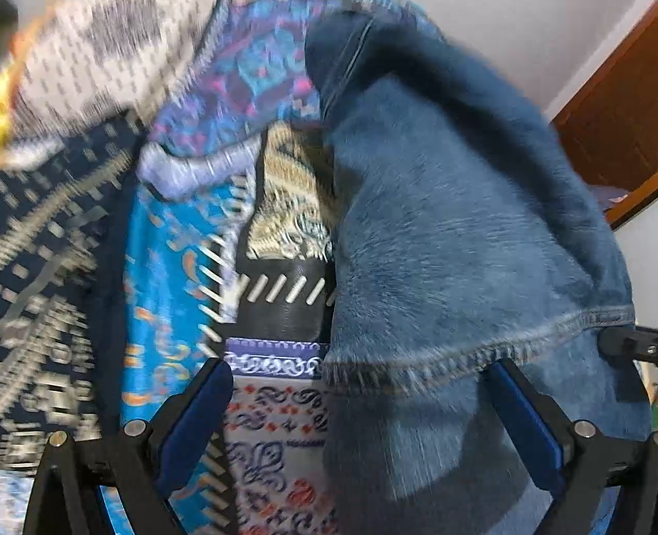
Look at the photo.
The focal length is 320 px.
What's the camera's distance to point [95, 342]? Answer in a sentence.

The camera is 144 mm from point [95, 342].

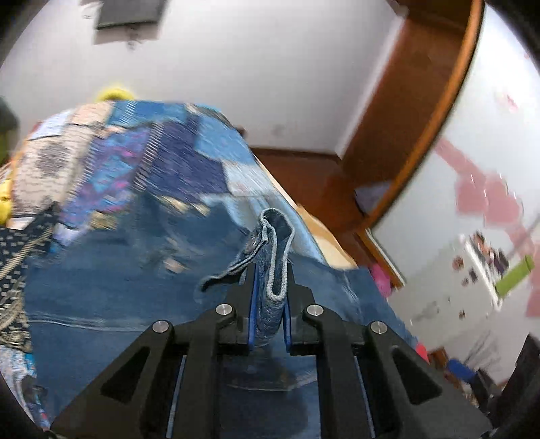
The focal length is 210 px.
What's the camera's distance to point [237, 351]? Answer in a sentence.

The camera is 63 mm from point [237, 351].

